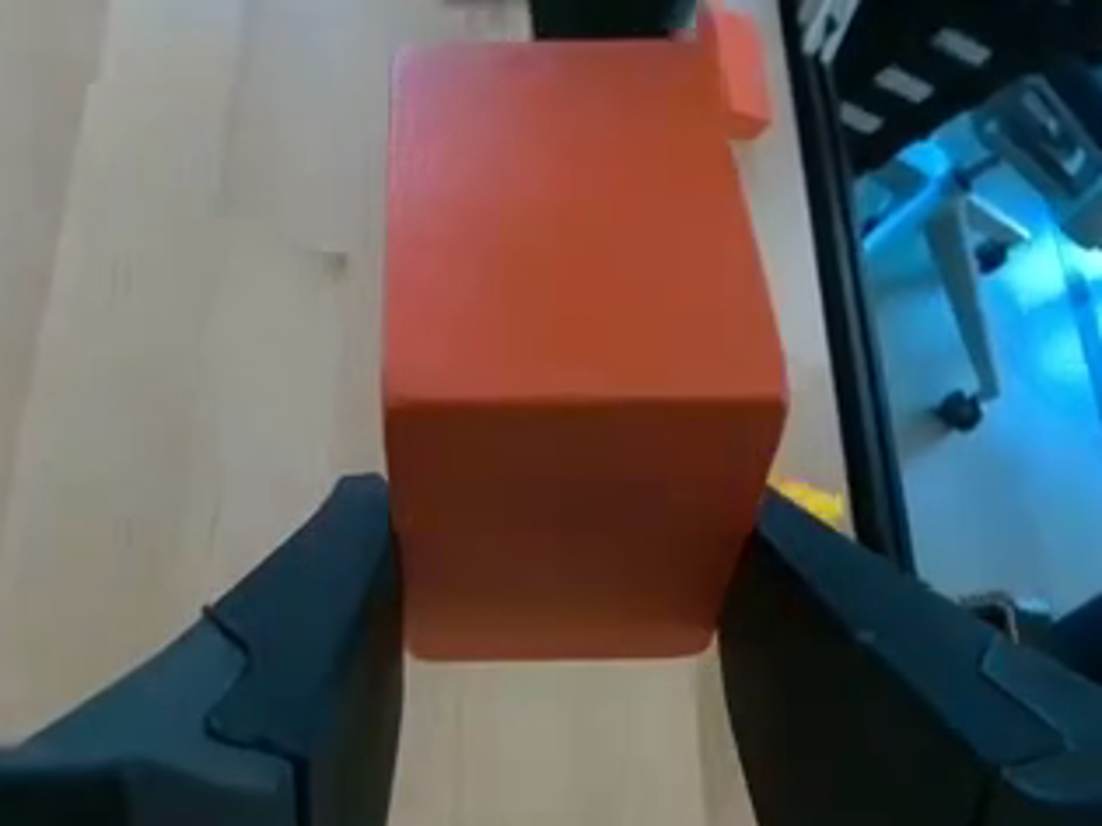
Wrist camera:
* **length of the block at column 578, row 334:** 2.4 inches
* **the block at column 578, row 334 width (real):** 1.2 inches
* **viewer distance to the block at column 578, row 334:** 3.5 inches
